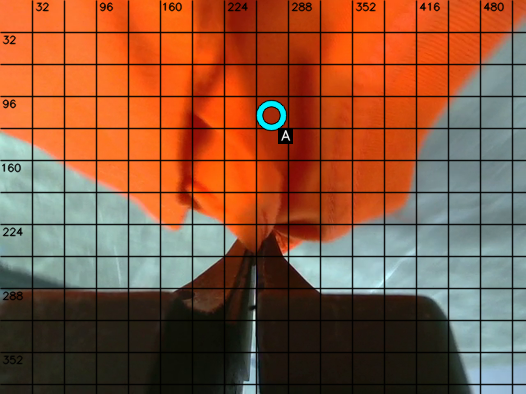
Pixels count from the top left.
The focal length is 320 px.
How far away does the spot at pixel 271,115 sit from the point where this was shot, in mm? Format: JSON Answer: {"answer_mm": 105}
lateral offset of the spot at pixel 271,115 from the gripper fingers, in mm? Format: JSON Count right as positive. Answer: {"right_mm": 6}
